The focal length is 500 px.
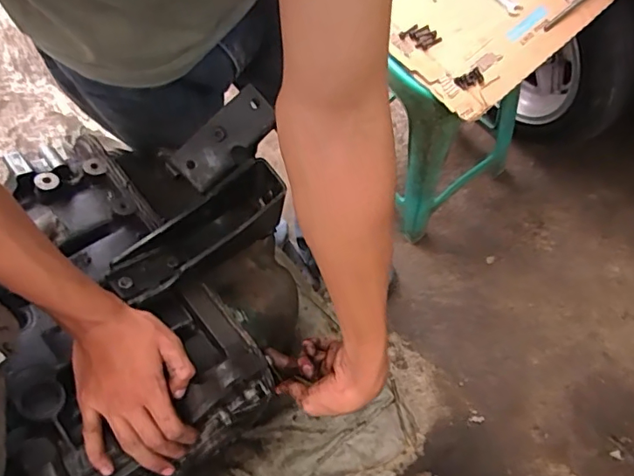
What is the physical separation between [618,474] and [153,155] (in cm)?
110.4

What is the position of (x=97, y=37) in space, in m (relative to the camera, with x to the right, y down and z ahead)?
(-0.196, -0.179, 0.482)

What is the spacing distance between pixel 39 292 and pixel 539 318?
1.05m

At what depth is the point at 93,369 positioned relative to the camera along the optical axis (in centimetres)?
44.9

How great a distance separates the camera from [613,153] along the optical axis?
1.27m

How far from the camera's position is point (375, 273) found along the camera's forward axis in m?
0.38

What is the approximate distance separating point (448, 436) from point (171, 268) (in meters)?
0.83

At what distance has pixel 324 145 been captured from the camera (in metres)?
0.33

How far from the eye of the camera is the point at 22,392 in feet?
1.48

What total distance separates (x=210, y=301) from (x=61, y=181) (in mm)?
206

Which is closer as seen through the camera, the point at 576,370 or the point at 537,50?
the point at 537,50

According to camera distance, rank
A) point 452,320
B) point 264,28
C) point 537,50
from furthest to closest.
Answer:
1. point 452,320
2. point 537,50
3. point 264,28

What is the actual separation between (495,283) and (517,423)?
32.7 cm

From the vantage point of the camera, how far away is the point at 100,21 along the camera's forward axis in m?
0.47

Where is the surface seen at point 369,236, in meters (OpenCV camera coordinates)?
(0.040, 0.000, 0.367)

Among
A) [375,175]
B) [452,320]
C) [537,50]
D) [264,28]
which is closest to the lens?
[375,175]

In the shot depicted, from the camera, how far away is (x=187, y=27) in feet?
1.61

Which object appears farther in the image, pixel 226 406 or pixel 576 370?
pixel 576 370

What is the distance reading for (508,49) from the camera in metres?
0.86

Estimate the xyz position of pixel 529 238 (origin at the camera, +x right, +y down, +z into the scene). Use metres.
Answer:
(0.537, 0.002, 1.226)

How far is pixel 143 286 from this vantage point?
49.3cm

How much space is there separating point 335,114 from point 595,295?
1096 mm

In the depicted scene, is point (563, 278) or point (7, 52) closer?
point (563, 278)
